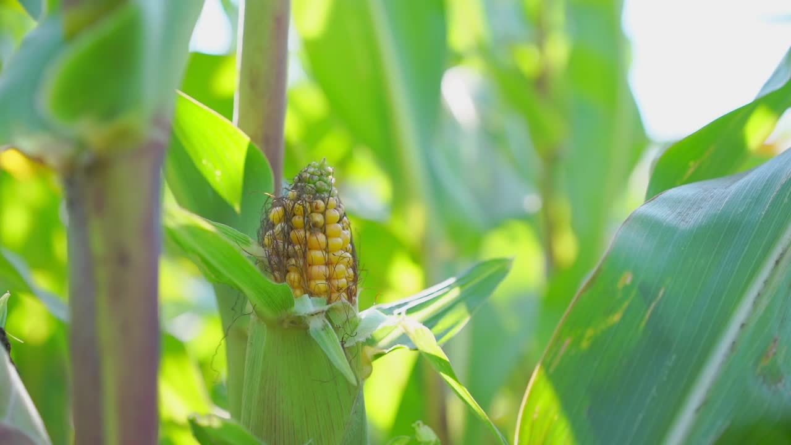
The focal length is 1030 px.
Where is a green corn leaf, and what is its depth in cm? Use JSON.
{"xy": [443, 303], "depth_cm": 50.2}
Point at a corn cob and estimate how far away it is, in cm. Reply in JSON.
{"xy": [311, 238], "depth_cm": 48.4}
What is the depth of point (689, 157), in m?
0.574
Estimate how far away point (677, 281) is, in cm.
49.8
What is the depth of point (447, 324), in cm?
49.9
